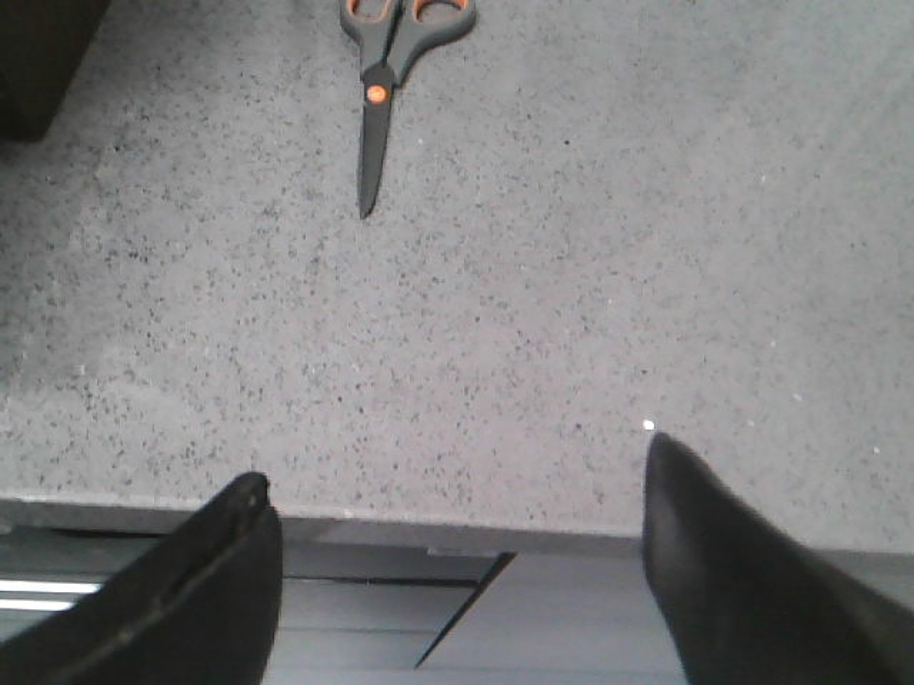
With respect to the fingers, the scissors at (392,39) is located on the left.
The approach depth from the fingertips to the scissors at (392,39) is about 35 cm.
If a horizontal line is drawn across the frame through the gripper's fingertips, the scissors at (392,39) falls above it.
